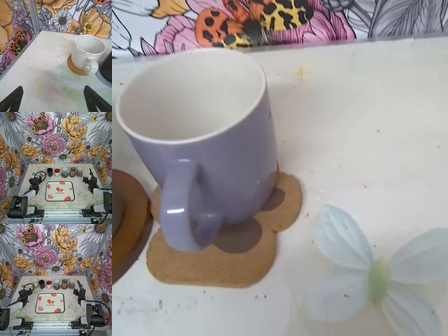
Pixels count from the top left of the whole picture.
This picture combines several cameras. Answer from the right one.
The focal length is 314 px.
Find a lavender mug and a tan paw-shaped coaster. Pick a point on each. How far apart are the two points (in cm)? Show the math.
Lavender mug: at (215, 157), depth: about 17.1 cm
Tan paw-shaped coaster: at (220, 259), depth: about 21.8 cm
Offset in the image plane: about 6.4 cm
Depth offset = 21.8 - 17.1 = 4.7 cm
Straight-line distance = sqrt(offset in the image plane^2 + depth offset^2) = sqrt(6.4^2 + 4.7^2) = 7.9 cm
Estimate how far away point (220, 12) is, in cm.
39.7
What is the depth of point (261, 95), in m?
0.18
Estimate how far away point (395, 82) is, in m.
0.35
